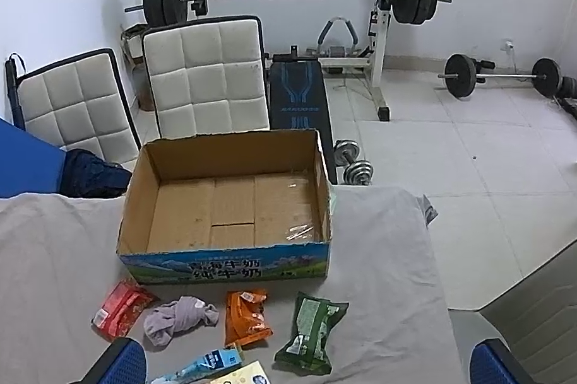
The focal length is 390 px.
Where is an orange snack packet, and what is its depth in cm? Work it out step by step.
Position in the image: (245, 314)
Opposite edges: (245, 290), (249, 343)
Size in the image = √((249 − 245)² + (343 − 290)²) = 53 px
Actual size ≈ 10.4 cm
Depth = focal length × actual size / size in the image = 390 × 10.4 / 53 = 76.5 cm
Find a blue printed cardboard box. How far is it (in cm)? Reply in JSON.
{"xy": [214, 207], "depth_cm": 91.0}
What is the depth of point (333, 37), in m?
2.611
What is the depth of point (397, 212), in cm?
91.7
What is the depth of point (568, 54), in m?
2.699
